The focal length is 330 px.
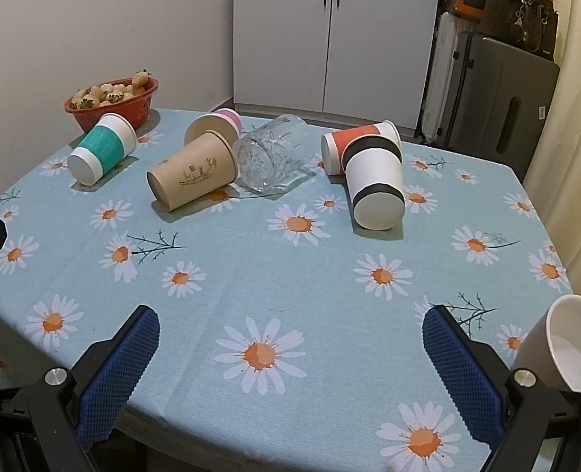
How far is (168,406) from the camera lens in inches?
7.44

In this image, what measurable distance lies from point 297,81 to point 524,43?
1.112 meters

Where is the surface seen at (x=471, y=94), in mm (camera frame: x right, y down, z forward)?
(635, -485, 930)

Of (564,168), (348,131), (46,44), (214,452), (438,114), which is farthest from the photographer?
(438,114)

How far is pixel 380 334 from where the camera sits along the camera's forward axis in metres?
0.243

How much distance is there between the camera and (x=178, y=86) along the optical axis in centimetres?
120.6

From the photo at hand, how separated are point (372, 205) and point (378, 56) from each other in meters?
1.373

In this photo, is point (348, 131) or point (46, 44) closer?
point (348, 131)

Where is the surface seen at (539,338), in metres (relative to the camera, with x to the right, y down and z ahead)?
(0.170, 0.073, 0.166)

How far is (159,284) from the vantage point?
271mm

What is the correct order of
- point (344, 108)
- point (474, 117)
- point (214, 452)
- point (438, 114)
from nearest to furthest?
point (214, 452), point (474, 117), point (438, 114), point (344, 108)

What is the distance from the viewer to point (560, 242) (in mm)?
831

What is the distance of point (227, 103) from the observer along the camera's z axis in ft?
5.434

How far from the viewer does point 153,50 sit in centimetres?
97.8

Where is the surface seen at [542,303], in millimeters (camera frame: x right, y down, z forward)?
(261, 74, 259)

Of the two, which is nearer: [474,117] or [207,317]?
[207,317]

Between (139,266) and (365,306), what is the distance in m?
0.209

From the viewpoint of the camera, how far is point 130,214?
0.342m

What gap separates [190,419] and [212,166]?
0.252 meters

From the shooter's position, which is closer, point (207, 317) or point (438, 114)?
point (207, 317)

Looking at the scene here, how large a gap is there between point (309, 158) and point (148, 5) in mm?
953

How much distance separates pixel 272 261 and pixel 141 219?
16.0 centimetres

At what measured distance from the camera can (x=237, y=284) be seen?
27.7 centimetres
